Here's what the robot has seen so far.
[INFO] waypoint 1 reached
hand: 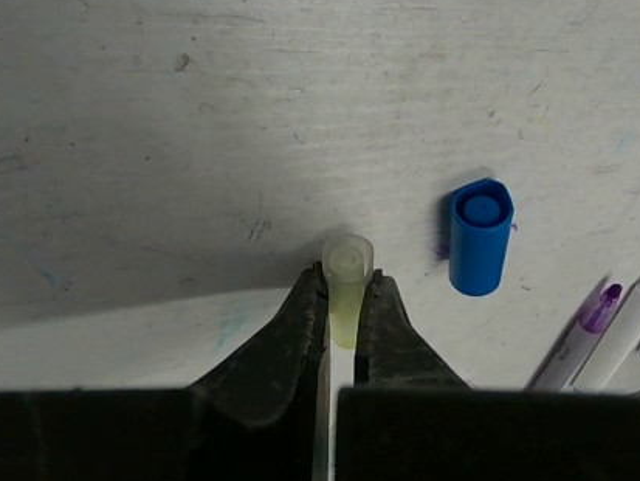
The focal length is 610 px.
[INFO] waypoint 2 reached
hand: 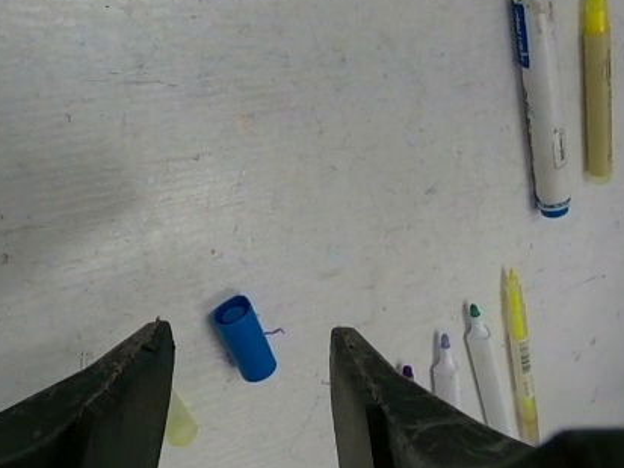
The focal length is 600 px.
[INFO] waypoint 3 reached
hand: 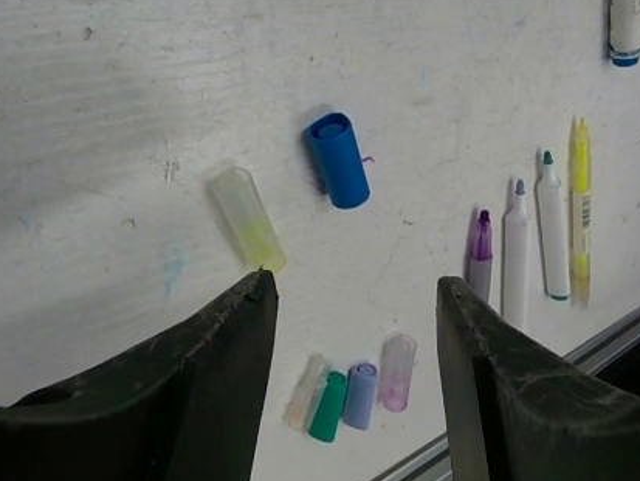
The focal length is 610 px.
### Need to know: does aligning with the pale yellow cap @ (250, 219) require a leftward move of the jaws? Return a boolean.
True

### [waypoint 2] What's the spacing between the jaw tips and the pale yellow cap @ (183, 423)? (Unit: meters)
Around 0.091 metres.

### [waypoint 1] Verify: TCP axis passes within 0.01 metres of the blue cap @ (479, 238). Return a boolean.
False

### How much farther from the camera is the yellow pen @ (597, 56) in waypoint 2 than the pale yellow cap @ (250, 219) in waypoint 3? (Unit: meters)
0.076 metres.

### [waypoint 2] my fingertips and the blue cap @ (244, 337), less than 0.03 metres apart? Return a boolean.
False

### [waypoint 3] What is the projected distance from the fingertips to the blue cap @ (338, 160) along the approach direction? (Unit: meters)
Around 0.064 metres.

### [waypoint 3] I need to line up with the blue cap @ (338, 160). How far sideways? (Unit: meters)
0.008 metres left.

